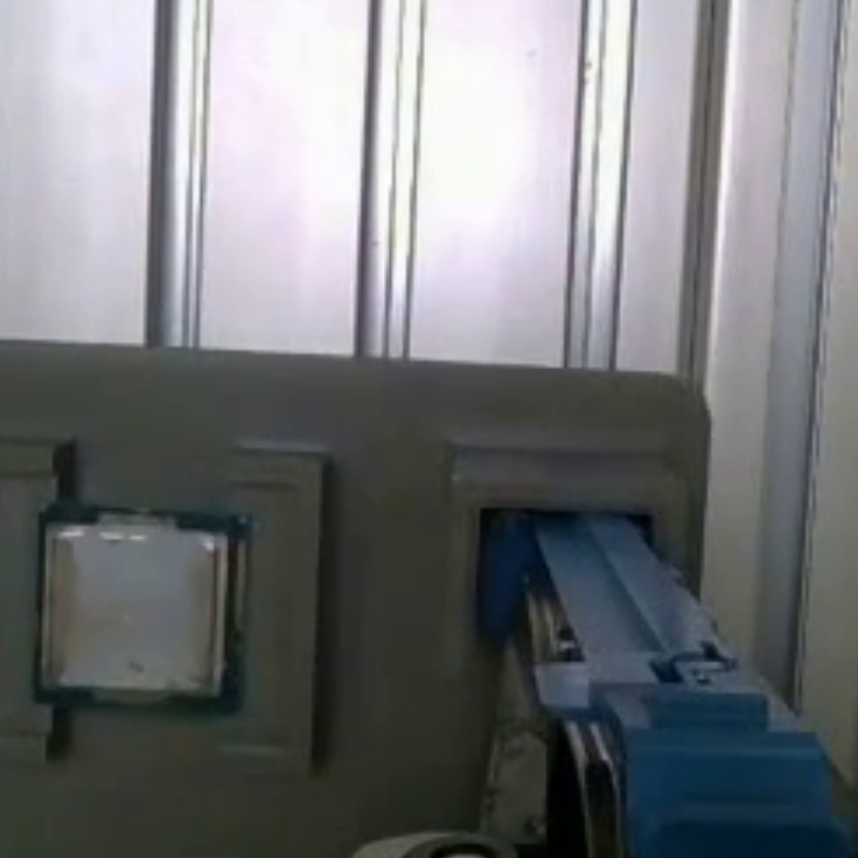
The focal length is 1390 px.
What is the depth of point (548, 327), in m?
0.260
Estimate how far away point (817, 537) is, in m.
0.265
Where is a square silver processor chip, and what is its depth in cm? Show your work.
Position in the image: (134, 579)
Opposite edges: (44, 605), (230, 611)
Apparent span = sqrt((230 - 44)^2 + (611 - 605)^2) = 186 px
True span: about 3.2 cm
Distance from the camera = focal length * true span / apparent span = 1390 * 3.2 / 186 = 23.9 cm
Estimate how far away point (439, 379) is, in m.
0.252
